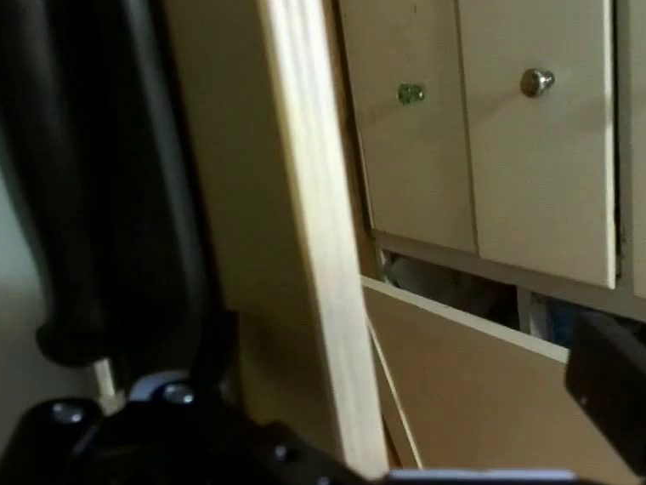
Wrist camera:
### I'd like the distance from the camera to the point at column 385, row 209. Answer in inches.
38.8

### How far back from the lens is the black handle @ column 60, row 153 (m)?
0.155

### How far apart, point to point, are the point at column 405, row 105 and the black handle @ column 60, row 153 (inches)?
30.2

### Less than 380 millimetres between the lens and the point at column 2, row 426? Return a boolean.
true

